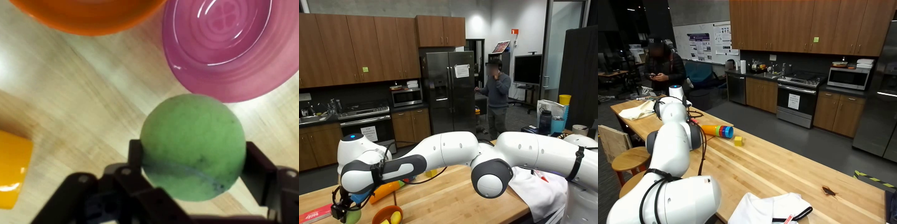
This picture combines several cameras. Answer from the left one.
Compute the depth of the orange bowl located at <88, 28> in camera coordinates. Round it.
16cm.
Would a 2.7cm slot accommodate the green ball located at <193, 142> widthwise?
No
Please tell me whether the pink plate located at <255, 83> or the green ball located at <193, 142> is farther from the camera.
The pink plate is farther.
